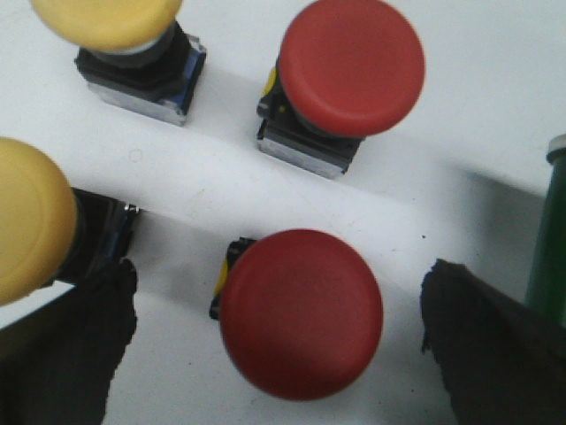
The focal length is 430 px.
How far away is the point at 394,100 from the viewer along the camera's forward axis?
0.11 metres

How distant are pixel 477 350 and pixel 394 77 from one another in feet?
0.22

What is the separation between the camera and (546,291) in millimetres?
122

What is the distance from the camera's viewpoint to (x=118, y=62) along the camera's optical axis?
129 mm

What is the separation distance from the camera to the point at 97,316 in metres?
0.09

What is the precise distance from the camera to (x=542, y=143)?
0.20 m

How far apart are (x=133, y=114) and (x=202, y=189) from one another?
4.1 cm

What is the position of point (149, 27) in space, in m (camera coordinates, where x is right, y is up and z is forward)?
(-0.033, 0.041, 0.108)

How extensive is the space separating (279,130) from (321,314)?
0.230ft

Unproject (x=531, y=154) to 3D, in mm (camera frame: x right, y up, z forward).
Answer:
(111, 17, 197)

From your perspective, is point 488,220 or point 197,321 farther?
point 488,220

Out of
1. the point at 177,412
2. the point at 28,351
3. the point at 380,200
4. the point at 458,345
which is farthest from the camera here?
the point at 380,200

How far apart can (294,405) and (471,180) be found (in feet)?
0.39

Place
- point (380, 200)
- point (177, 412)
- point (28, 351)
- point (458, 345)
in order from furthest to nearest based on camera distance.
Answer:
point (380, 200)
point (177, 412)
point (458, 345)
point (28, 351)

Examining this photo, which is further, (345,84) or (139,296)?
(139,296)

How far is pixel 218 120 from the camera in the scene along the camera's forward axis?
7.16 inches

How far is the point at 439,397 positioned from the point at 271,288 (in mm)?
117

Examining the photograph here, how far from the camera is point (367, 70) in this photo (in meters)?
0.11

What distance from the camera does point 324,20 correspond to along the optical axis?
0.370 ft

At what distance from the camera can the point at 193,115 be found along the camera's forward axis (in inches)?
7.12

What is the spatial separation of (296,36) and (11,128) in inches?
4.92

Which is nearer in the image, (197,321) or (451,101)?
(197,321)

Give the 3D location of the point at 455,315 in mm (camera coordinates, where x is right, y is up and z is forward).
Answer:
(38, -27, 96)
